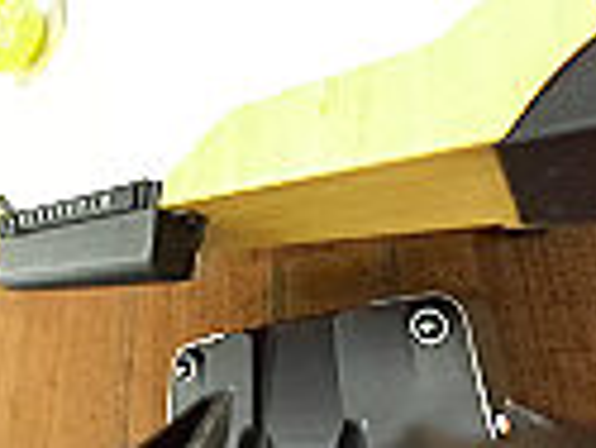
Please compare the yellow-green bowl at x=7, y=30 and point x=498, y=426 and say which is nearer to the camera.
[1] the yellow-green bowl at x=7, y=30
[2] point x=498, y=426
[1]
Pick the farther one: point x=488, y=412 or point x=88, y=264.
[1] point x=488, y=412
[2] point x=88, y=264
[1]
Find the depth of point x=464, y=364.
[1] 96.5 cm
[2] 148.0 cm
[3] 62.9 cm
[3]
